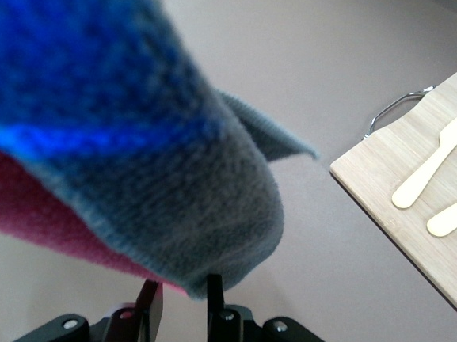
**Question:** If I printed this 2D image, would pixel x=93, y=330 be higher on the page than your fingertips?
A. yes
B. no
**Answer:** B.

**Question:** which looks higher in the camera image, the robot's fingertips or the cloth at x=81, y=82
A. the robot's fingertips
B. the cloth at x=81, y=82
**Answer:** B.

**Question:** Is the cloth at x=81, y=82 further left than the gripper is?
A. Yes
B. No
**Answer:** A.

